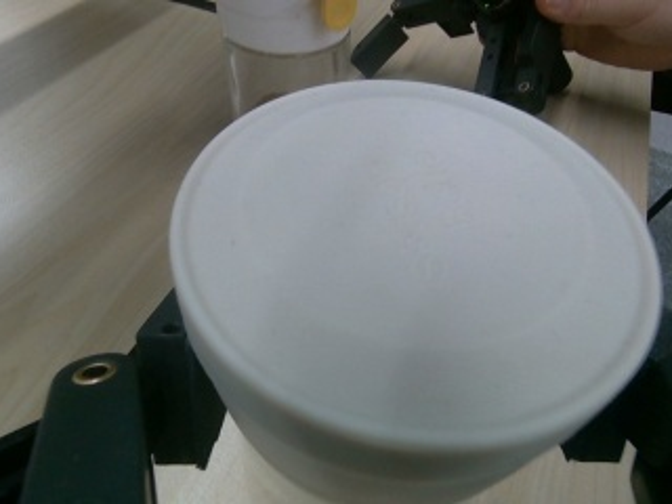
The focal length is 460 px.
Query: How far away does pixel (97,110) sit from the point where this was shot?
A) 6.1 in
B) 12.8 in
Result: B
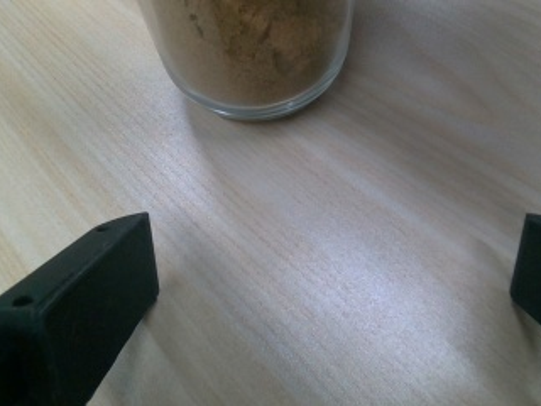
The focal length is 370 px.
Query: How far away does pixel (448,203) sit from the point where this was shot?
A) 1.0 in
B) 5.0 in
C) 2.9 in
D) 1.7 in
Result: B
